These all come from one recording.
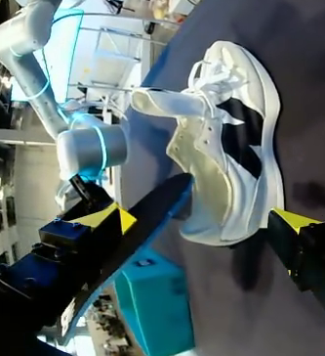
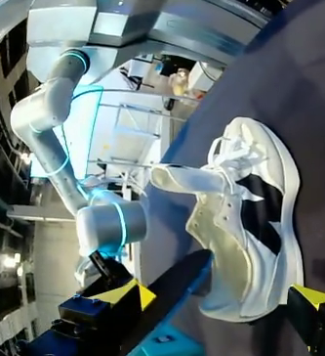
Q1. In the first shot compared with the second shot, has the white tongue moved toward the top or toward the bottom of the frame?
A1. toward the top

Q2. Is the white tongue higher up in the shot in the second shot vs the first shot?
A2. no

